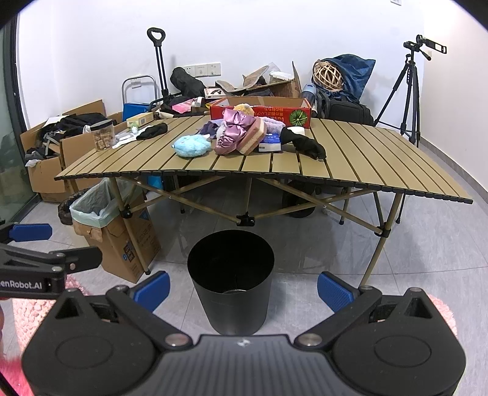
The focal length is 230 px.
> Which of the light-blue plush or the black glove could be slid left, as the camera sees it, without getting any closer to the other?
the light-blue plush
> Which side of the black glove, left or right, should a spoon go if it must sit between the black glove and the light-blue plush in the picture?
left
